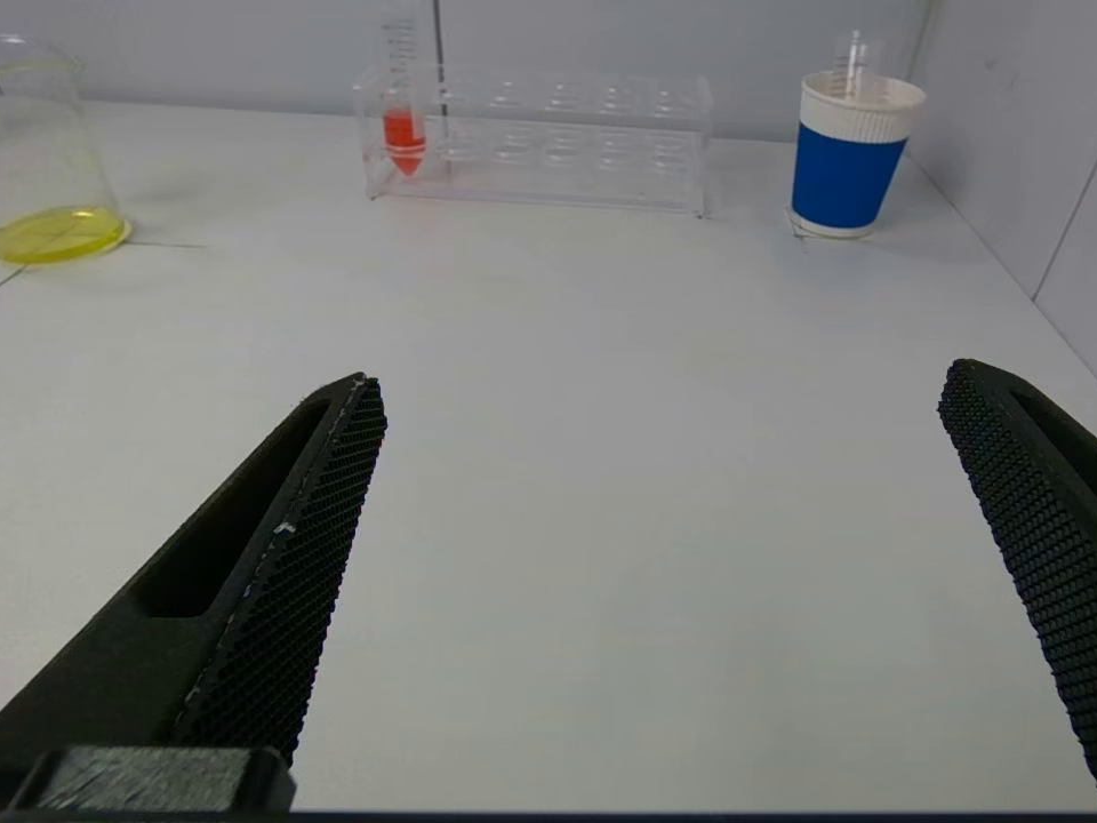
Based on the photo, the length of the paper cup is estimated at 8.9cm.
The width of the paper cup is 6.2cm.
